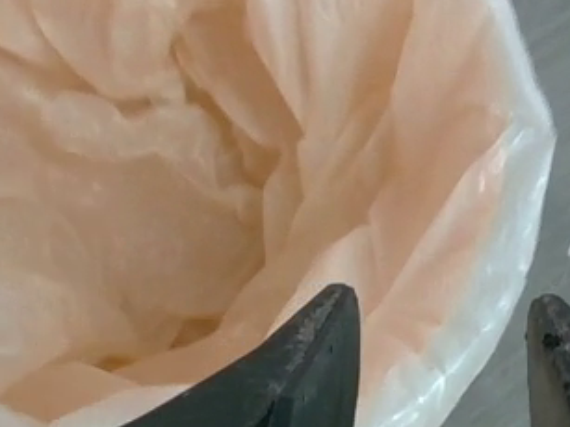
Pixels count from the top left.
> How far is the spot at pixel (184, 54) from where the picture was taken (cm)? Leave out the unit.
39.0
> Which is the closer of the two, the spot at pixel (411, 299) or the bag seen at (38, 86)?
spot at pixel (411, 299)
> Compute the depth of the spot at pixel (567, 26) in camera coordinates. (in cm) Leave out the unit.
55.6
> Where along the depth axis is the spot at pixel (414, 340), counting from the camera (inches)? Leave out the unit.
9.2
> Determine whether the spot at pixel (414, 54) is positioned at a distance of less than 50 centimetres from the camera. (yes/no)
yes
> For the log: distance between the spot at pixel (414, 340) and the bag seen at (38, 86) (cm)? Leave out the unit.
25.7
